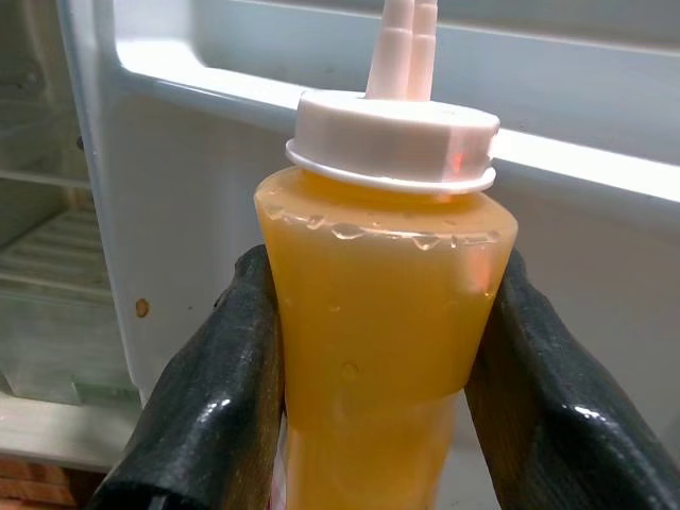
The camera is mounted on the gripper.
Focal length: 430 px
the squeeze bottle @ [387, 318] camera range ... 66 millimetres
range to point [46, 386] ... 691 millimetres
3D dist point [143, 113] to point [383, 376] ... 204 millimetres
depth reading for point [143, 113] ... 219 millimetres
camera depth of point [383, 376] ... 72 millimetres
